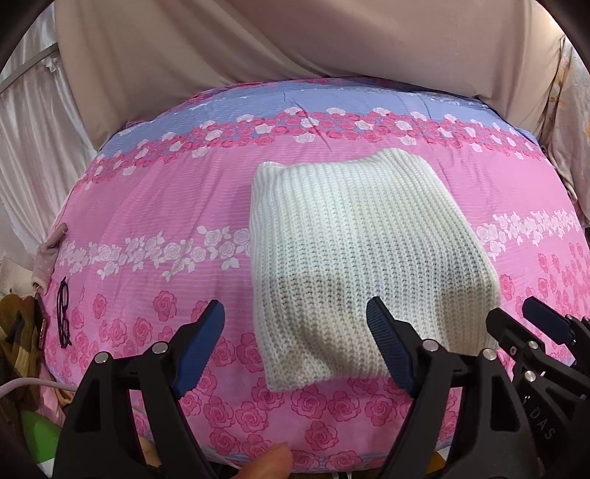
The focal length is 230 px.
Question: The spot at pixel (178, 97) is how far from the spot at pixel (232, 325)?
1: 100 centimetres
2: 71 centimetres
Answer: 2

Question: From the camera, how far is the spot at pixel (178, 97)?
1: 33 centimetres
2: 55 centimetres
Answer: 2

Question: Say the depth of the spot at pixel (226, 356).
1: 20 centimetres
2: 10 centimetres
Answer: 1

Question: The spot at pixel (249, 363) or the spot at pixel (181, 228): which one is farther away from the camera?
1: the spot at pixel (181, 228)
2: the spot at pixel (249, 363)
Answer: 1

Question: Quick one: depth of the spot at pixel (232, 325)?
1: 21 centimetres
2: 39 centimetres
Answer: 1

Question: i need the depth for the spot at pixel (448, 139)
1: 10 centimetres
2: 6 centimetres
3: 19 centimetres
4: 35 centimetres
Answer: 4

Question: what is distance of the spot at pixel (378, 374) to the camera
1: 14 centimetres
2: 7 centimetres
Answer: 1

